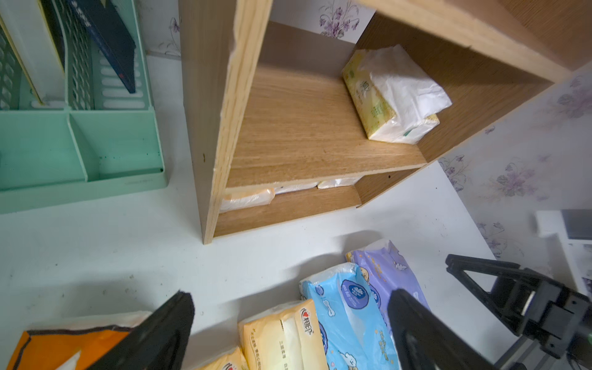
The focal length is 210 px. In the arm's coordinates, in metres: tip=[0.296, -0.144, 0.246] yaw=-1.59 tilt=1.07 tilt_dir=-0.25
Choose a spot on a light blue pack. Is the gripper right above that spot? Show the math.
Light blue pack: pixel (358, 344)
Spot straight below the gripper: (225, 312)
Gap right in the image ≈ 0.172 m
Gap up in the image ≈ -0.036 m
Image right, in the arm's axes = (cos(yaw), sin(yaw)) = (cos(-1.59), sin(-1.59)) = (-0.019, -1.000)
Image up, in the arm's axes = (-sin(yaw), cos(yaw)) = (1.000, -0.019)
Move = gap right × image right + gap up × image up = 0.172 × (-0.019, -1.000) + (-0.036) × (1.000, -0.019) = (-0.039, -0.171) m
Goal = tip + move = (0.296, -0.144) + (-0.039, -0.171) = (0.257, -0.315) m
Distance to move = √((-0.039)² + (-0.171)²) = 0.175 m
Lined up (within 0.02 m)? 0.175 ≥ 0.02, so no
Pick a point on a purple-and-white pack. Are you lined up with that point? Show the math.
Purple-and-white pack: pixel (387, 273)
Spot straight below the gripper: (225, 312)
Gap right in the image ≈ 0.244 m
Gap up in the image ≈ 0.053 m
Image right, in the arm's axes = (cos(yaw), sin(yaw)) = (cos(-1.59), sin(-1.59)) = (-0.019, -1.000)
Image up, in the arm's axes = (-sin(yaw), cos(yaw)) = (1.000, -0.019)
Move = gap right × image right + gap up × image up = 0.244 × (-0.019, -1.000) + 0.053 × (1.000, -0.019) = (0.048, -0.245) m
Goal = tip + move = (0.296, -0.144) + (0.048, -0.245) = (0.344, -0.389) m
Distance to move = √(0.048² + (-0.245)²) = 0.250 m
Lined up (within 0.02 m)? 0.250 ≥ 0.02, so no
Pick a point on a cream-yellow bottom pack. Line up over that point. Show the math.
Cream-yellow bottom pack: pixel (280, 334)
Spot straight below the gripper: (225, 312)
Gap right in the image ≈ 0.061 m
Gap up in the image ≈ -0.023 m
Image right, in the arm's axes = (cos(yaw), sin(yaw)) = (cos(-1.59), sin(-1.59)) = (-0.019, -1.000)
Image up, in the arm's axes = (-sin(yaw), cos(yaw)) = (1.000, -0.019)
Move = gap right × image right + gap up × image up = 0.061 × (-0.019, -1.000) + (-0.023) × (1.000, -0.019) = (-0.024, -0.061) m
Goal = tip + move = (0.296, -0.144) + (-0.024, -0.061) = (0.272, -0.205) m
Distance to move = √((-0.024)² + (-0.061)²) = 0.066 m
Lined up to begin with (within 0.02 m)? 0.066 ≥ 0.02, so no
